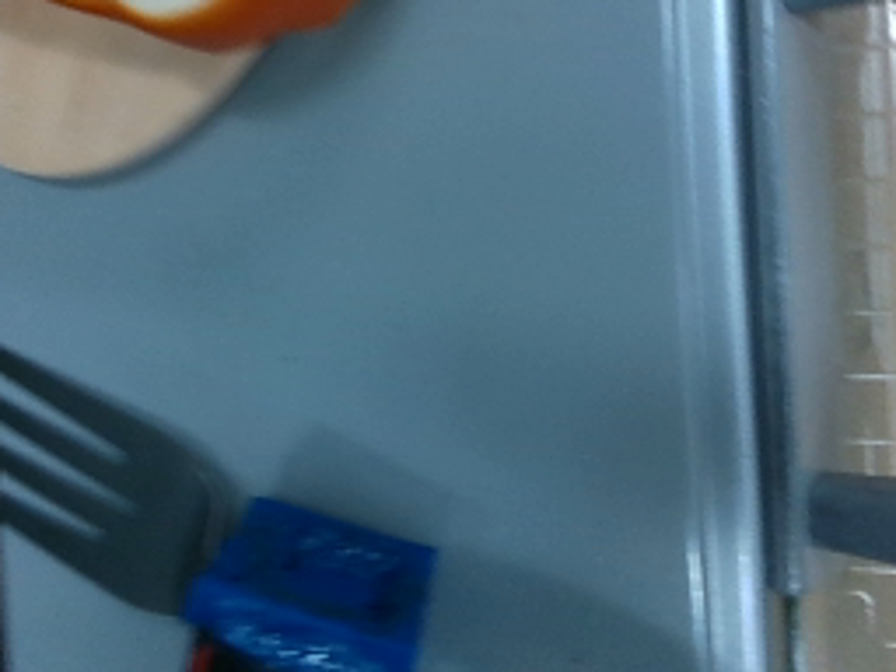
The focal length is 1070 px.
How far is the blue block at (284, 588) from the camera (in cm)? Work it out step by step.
Real span ≈ 3.9 cm
Endpoints: (210, 565), (417, 630)
Span in the image = sqrt((417 - 210)^2 + (630 - 565)^2) = 217 px
Distance from the camera = focal length * real span / span in the image = 1070 * 3.9 / 217 = 19.2 cm
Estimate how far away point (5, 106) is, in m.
0.243
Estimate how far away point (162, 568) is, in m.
0.242
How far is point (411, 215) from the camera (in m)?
0.222
